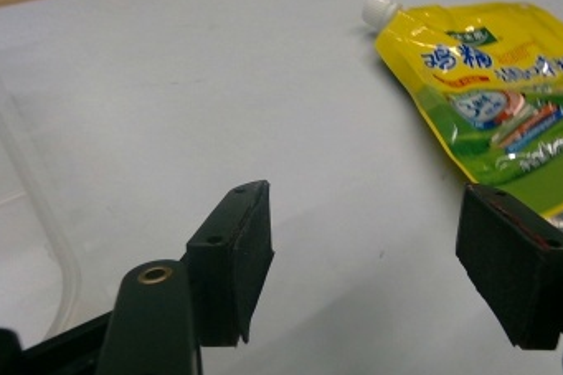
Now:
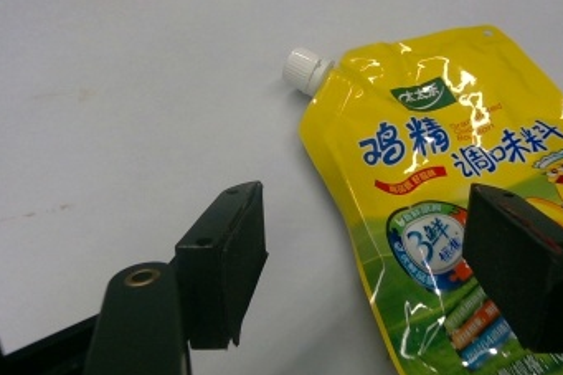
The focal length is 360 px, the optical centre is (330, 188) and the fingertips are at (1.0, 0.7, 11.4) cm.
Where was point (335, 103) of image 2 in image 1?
[403, 30]
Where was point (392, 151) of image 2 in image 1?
[446, 62]
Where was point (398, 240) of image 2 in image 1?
[452, 103]
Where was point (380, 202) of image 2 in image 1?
[438, 85]
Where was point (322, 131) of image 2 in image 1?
[393, 43]
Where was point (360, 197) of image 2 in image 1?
[423, 76]
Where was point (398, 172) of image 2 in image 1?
[451, 74]
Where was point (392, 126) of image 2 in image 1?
[446, 48]
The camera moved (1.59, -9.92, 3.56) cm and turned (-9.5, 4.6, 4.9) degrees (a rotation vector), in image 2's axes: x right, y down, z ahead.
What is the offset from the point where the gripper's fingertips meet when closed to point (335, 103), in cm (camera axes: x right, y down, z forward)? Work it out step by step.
In image 1: (403, 30)
Lens distortion: small
Without the rotation = (403, 30) rotated by (9.5, -4.6, -4.9) degrees = (361, -50)
Parallax in y = -50 - 103 = -153 px
Pixels from centre = -50 - 188 = -238 px
Depth = (focal length * move down - pixels from centre * move ahead) / parallax = (360 * (-9.92) - (-238) * 3.56) / (-153) = (-3571.2 - (-847.28)) / (-153) = -2723.92 / (-153) = 17.8 cm
Right of the camera = (x - centre x) * depth / focal length = (335 - 330) * 17.8 / 360 = 0.2 cm
Down from the camera = (y - centre y) * depth / focal length = (103 - 188) * 17.8 / 360 = -4.2 cm
Offset = (right, down, depth) - fingertips = (0.2, -4.2, 17.8) - (1.0, 0.7, 11.4) = (-0.8, -4.9, 6.4) cm
Between the fingers? no
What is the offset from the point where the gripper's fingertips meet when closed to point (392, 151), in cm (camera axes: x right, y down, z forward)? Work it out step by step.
In image 1: (446, 62)
Lens distortion: small
Without the rotation = (446, 62) rotated by (9.5, -4.6, -4.9) degrees = (408, -15)
Parallax in y = -15 - 151 = -166 px
Pixels from centre = -15 - 188 = -203 px
Depth = (focal length * move down - pixels from centre * move ahead) / parallax = (360 * (-9.92) - (-203) * 3.56) / (-166) = (-3571.2 - (-722.68)) / (-166) = -2848.52 / (-166) = 17.2 cm
Right of the camera = (x - centre x) * depth / focal length = (392 - 330) * 17.2 / 360 = 3.0 cm
Down from the camera = (y - centre y) * depth / focal length = (151 - 188) * 17.2 / 360 = -1.8 cm
Offset = (right, down, depth) - fingertips = (3.0, -1.8, 17.2) - (1.0, 0.7, 11.4) = (2.0, -2.5, 5.8) cm
Between the fingers? no
